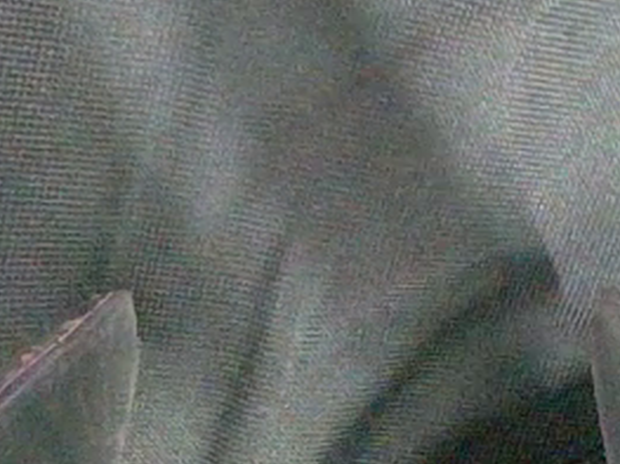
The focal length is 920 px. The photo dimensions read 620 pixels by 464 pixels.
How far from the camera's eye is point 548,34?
0.14 m

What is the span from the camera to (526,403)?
0.16 m

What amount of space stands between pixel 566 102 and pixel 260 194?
50 millimetres

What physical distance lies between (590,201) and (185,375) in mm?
71

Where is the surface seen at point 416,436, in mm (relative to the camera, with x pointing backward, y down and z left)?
(-161, 35, -19)

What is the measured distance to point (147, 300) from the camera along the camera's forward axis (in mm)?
146

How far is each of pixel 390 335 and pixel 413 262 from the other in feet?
0.04

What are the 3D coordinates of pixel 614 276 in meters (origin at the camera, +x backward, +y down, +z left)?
(-0.152, 0.007, -0.051)

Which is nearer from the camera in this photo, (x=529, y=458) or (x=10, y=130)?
(x=10, y=130)

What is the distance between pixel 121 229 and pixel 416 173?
46mm

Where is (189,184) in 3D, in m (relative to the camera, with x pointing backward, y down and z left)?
(-0.142, -0.007, 0.018)

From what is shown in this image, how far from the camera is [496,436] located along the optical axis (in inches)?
6.35

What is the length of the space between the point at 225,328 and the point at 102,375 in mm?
24

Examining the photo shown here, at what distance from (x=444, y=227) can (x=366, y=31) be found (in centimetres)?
3.4

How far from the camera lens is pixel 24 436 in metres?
0.10

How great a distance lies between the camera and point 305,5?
0.13m

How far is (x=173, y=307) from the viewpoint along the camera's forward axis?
5.80 inches

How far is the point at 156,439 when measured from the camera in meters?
0.15

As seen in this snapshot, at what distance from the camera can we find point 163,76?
13.6 centimetres
